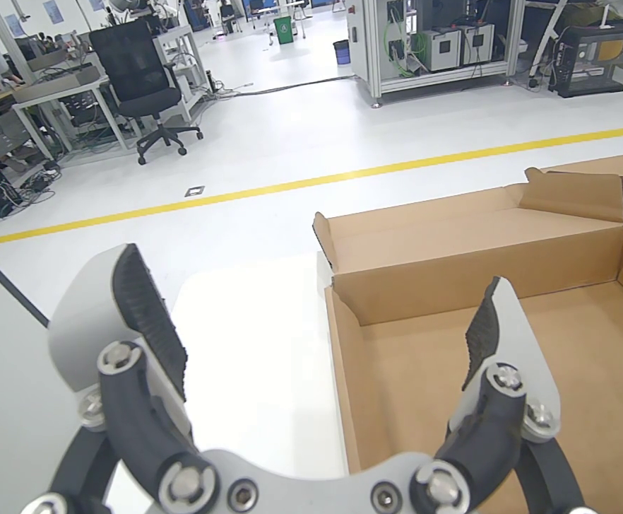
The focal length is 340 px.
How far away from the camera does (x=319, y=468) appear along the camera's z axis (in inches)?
11.09

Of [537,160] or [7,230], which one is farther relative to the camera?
[7,230]

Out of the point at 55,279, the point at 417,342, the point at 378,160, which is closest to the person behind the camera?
the point at 417,342

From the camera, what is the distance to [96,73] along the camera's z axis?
2904 mm

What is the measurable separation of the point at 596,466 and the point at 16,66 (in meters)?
4.55

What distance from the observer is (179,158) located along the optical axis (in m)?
2.81

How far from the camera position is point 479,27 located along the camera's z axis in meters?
2.65

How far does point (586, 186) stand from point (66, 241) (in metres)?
2.52

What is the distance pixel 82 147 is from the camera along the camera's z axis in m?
3.44

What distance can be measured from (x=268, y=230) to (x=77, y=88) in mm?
2389

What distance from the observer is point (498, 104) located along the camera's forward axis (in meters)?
2.53

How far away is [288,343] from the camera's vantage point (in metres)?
0.39

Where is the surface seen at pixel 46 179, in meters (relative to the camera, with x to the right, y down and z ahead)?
(-2.369, -0.695, 2.928)

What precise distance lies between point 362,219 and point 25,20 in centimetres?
504.7

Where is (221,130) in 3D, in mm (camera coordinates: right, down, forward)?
(-834, -1171, 3124)

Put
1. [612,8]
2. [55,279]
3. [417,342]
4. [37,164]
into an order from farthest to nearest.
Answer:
1. [37,164]
2. [612,8]
3. [55,279]
4. [417,342]

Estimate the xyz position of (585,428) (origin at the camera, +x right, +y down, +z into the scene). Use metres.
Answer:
(0.215, 0.135, 0.251)

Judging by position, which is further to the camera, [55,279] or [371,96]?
[371,96]

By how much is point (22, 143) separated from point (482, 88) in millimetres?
4336

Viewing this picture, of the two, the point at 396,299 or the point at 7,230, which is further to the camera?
the point at 7,230

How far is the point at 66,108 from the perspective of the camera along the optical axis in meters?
3.37

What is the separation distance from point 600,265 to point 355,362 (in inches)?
11.35

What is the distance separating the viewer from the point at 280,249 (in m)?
1.68
